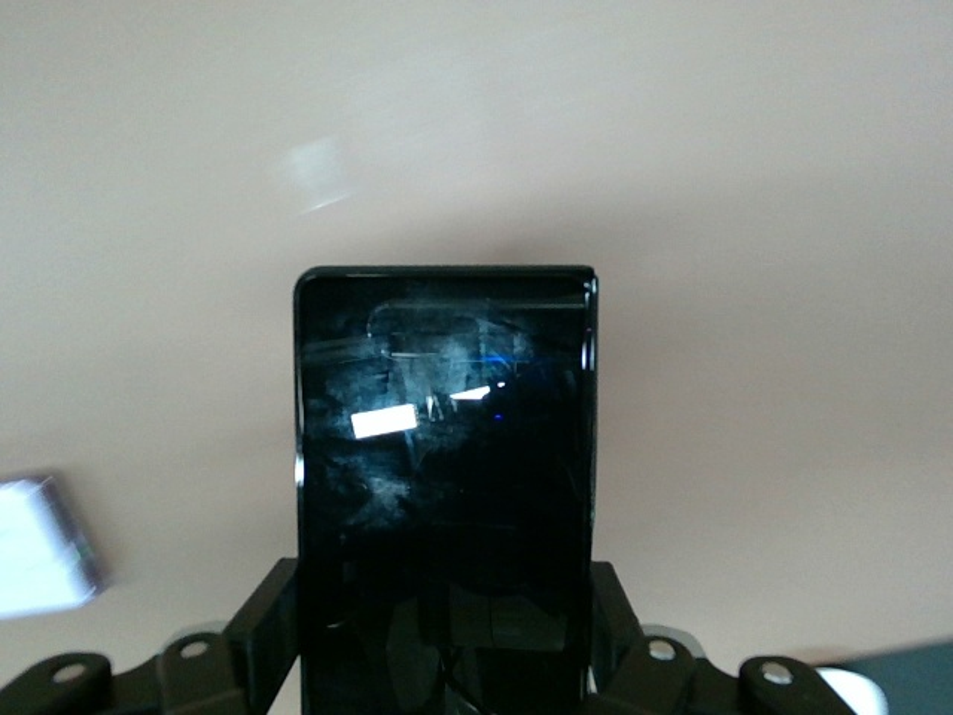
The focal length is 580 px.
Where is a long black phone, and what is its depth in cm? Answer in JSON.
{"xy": [442, 475], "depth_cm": 13.3}
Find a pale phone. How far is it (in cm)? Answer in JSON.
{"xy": [43, 545], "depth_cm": 33.9}
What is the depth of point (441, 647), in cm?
13.5
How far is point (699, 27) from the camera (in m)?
0.26
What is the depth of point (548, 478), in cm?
13.2
